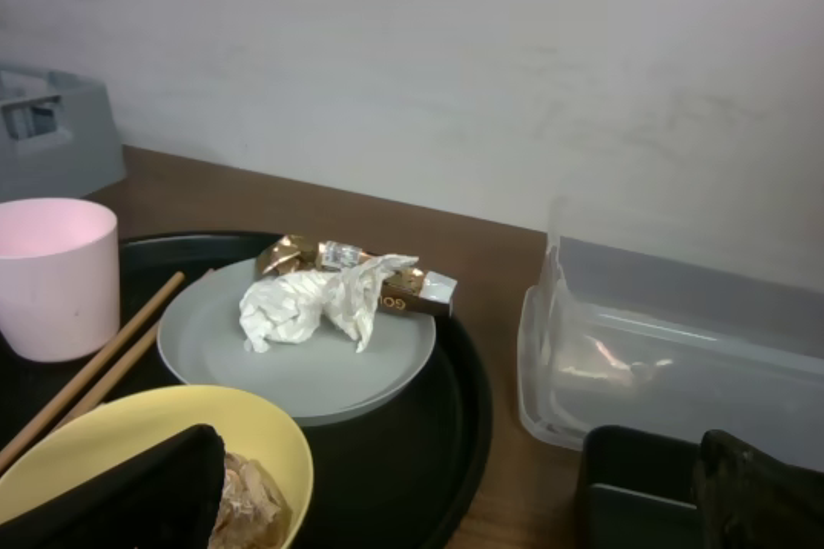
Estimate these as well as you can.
(1) If the arm reached for the image centre instead of the pink cup, which way would it be off from the pink cup, right or left?
Solution: Right.
(2) If we cropped this photo down to only its right half, would the pink cup still be in it?
Solution: No.
